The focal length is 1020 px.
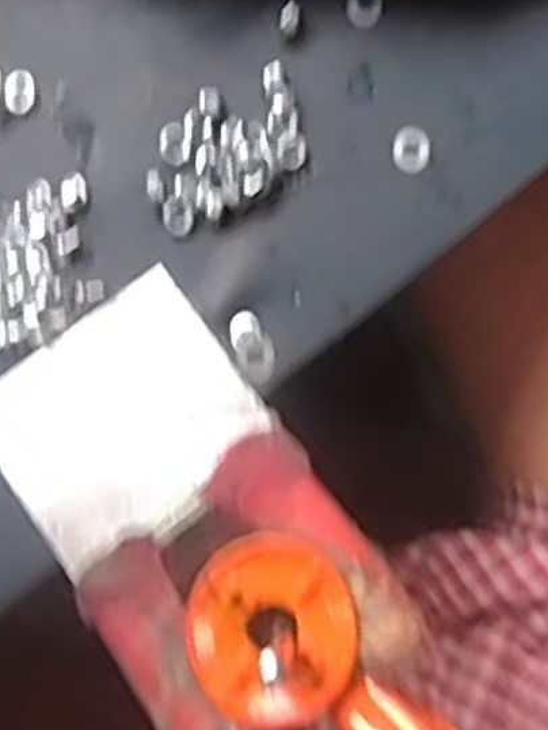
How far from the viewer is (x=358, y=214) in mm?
334

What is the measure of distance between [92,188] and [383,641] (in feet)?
0.538

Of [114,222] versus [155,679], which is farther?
[114,222]

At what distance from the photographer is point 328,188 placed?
33.6cm

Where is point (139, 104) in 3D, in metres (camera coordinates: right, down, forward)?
(-0.046, -0.088, 0.338)

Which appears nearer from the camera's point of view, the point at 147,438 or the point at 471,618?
the point at 147,438

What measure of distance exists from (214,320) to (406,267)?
6.4 centimetres

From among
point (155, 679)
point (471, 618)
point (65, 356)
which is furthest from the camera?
point (471, 618)

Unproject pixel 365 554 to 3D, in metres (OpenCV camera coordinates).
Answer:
(0.025, 0.051, 0.297)

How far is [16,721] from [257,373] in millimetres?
207

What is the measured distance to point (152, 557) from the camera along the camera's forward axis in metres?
0.301

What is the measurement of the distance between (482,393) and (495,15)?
18.4 cm

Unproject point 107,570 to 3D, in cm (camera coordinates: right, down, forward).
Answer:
(-4.6, 5.6, 30.2)

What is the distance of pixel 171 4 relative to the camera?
33.9 cm

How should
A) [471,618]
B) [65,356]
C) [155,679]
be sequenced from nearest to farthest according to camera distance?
[155,679] < [65,356] < [471,618]

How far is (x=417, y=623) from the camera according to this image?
0.295m

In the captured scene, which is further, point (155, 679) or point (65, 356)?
point (65, 356)

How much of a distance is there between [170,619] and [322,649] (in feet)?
0.137

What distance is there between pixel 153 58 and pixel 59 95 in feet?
0.114

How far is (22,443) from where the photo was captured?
12.77 inches

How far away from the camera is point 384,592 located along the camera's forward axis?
295mm

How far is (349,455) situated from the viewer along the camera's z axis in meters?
0.695

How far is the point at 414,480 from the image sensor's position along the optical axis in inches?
27.20
